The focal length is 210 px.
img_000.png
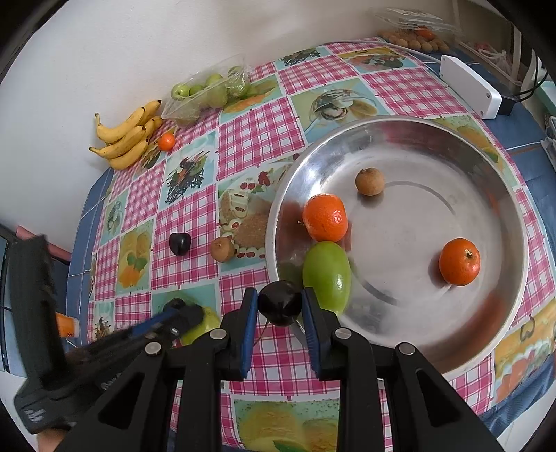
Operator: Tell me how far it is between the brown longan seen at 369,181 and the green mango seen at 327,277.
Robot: 0.091 metres
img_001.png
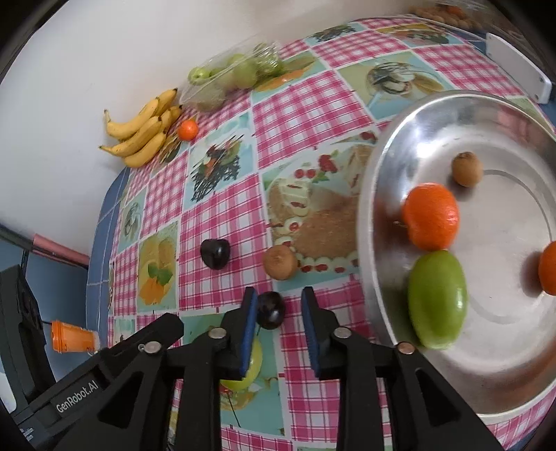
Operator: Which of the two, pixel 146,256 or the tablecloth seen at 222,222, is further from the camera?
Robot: pixel 146,256
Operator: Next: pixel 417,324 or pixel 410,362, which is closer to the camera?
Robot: pixel 410,362
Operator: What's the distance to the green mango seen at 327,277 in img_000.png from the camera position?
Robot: 0.145 metres
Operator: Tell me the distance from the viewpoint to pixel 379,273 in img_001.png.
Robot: 0.103 metres
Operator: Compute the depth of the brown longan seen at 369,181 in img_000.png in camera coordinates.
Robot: 0.167 metres
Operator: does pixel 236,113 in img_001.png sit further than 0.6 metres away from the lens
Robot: no
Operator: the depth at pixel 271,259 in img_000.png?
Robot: 0.165 metres
